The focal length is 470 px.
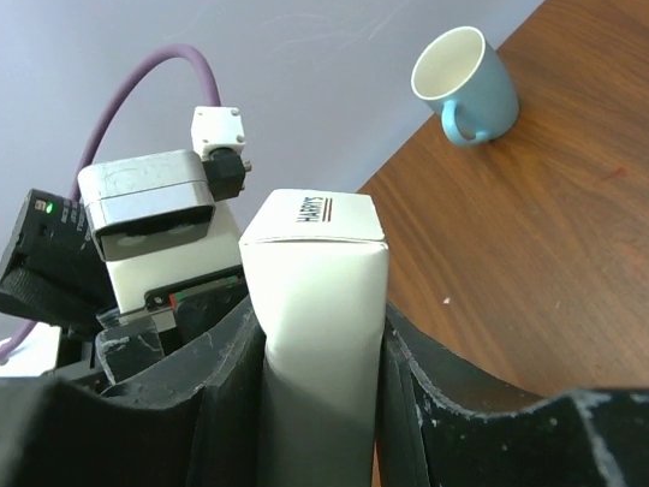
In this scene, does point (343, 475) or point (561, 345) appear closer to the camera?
point (343, 475)

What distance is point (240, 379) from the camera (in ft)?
0.30

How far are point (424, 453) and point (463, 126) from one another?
453 mm

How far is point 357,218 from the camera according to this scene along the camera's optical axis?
0.12 m

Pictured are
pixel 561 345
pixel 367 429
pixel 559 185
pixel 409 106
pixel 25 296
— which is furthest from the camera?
pixel 409 106

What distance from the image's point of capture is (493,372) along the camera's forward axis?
423 millimetres

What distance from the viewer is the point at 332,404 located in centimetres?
10.7

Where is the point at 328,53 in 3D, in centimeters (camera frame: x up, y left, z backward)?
(21.8, -0.5, -54.1)

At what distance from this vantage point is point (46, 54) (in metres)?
0.46

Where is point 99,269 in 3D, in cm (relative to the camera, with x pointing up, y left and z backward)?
(-1.4, 11.6, -24.2)

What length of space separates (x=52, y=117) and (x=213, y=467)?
21.04 inches

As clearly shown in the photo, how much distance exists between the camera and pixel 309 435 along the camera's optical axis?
109mm

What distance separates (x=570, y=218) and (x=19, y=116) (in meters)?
0.56

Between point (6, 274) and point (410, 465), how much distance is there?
0.742 feet

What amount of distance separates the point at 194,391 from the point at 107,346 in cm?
12.1

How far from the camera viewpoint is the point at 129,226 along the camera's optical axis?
0.538ft

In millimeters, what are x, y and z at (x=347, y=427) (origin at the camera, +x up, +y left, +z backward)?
(-42, -5, -108)

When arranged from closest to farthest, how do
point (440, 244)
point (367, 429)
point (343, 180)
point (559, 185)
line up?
point (367, 429) → point (559, 185) → point (440, 244) → point (343, 180)

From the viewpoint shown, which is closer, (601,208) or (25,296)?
(25,296)

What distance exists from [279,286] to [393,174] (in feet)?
1.73

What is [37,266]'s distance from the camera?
0.23m

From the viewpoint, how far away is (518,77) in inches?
20.69
